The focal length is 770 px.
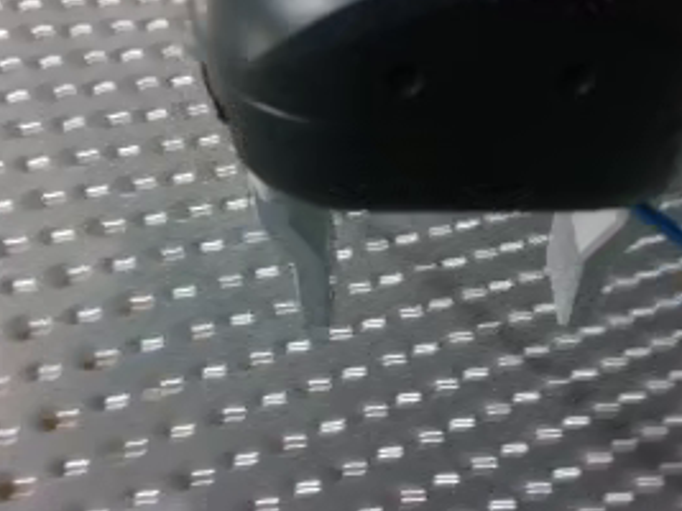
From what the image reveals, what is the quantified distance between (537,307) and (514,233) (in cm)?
3.3

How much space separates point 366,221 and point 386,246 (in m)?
0.012

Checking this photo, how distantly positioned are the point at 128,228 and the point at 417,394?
4.19 inches

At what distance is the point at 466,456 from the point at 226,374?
0.262 ft

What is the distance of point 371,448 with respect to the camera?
0.236m

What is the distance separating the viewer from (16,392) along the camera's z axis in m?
0.215

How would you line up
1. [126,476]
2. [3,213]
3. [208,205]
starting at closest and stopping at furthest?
[126,476]
[3,213]
[208,205]

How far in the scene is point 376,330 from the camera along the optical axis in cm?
25.9

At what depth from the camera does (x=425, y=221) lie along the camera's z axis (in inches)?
11.41

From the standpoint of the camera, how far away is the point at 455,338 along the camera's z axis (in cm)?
26.7

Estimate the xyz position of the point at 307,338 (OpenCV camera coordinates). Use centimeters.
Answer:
(-1.1, 2.7, 24.9)

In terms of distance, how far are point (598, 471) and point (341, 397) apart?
9.2 centimetres

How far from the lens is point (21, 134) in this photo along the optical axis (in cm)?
26.0

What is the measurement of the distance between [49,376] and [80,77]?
0.111m

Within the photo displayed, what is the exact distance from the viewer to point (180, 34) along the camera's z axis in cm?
30.3

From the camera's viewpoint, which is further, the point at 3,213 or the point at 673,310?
the point at 673,310

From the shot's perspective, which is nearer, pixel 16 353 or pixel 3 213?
pixel 16 353

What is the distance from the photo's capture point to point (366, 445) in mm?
236

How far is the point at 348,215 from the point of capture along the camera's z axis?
0.914ft

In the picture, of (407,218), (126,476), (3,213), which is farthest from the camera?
(407,218)

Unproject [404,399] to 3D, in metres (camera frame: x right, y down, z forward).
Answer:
(0.021, 0.047, 0.249)

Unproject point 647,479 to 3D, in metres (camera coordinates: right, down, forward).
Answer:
(0.105, 0.077, 0.260)
